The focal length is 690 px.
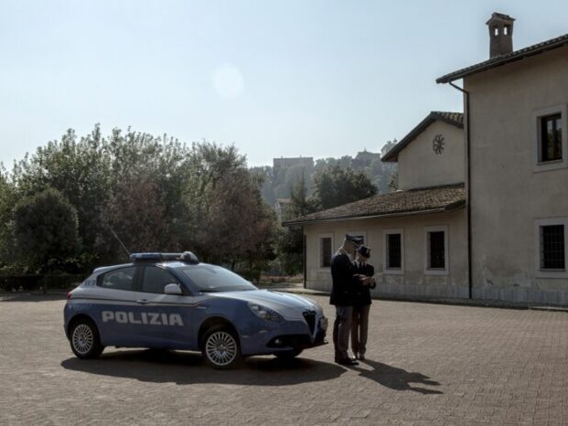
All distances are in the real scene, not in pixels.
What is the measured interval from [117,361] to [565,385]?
641cm

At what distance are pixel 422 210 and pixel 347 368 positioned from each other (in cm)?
1770

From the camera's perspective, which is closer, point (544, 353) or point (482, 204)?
point (544, 353)

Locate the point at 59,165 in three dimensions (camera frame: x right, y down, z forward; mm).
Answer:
(-13850, -2967, 42552)

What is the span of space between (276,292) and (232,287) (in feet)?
2.20

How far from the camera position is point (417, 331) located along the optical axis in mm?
14513

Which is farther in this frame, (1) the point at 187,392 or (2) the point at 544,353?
(2) the point at 544,353

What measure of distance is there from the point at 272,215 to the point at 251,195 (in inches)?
243

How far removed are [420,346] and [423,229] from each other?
16727 millimetres

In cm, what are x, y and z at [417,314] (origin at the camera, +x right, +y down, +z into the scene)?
(368, 281, 1908)

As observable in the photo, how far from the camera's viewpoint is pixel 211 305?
9717mm

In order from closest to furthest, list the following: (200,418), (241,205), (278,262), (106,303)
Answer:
(200,418)
(106,303)
(241,205)
(278,262)

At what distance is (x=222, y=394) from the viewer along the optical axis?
7.81 m

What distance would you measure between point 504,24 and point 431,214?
8.54 metres

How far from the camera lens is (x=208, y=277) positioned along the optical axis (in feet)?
34.7

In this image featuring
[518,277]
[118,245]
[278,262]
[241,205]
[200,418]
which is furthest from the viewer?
[278,262]

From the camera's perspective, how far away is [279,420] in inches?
255

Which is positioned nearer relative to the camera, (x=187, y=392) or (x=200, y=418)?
(x=200, y=418)

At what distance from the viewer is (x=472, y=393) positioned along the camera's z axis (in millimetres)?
7634

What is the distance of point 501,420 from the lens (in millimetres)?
6395

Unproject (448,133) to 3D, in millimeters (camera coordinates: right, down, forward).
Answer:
(7306, -3511, 30731)

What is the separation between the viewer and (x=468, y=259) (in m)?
25.8

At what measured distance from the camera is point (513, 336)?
1330 centimetres
